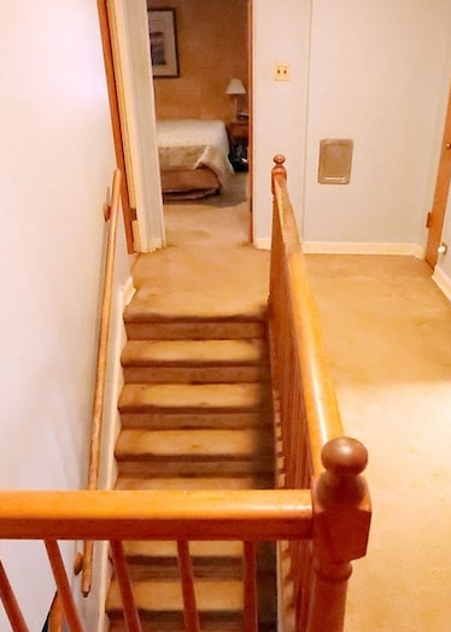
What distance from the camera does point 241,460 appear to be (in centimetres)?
306

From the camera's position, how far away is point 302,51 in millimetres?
4257

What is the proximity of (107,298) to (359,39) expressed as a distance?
8.67 feet

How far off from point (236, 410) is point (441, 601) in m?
1.68

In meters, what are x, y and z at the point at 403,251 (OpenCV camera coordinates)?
(1.48, -0.51, 4.72)

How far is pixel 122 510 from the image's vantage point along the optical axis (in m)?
0.87

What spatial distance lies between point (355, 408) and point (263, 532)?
1920 millimetres

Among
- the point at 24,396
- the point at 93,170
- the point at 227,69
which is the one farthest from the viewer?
the point at 227,69

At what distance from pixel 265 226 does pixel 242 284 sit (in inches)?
35.1

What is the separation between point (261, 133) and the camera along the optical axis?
443 centimetres

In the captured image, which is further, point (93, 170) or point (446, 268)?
point (446, 268)

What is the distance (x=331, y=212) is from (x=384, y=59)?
109 cm

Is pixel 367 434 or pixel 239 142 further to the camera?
pixel 239 142

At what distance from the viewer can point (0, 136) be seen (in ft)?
6.29

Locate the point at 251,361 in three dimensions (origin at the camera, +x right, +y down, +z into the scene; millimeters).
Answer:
(157, 281, 3348)

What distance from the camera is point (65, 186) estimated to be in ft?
8.42

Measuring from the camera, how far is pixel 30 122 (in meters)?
2.19

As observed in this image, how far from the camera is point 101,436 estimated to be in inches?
114

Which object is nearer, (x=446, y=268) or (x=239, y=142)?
(x=446, y=268)

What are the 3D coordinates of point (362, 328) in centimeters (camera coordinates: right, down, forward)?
(86, 9, 351)

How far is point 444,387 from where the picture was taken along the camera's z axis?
285 cm

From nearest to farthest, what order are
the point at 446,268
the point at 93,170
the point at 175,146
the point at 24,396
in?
the point at 24,396 < the point at 93,170 < the point at 446,268 < the point at 175,146

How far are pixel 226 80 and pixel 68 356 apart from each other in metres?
6.60
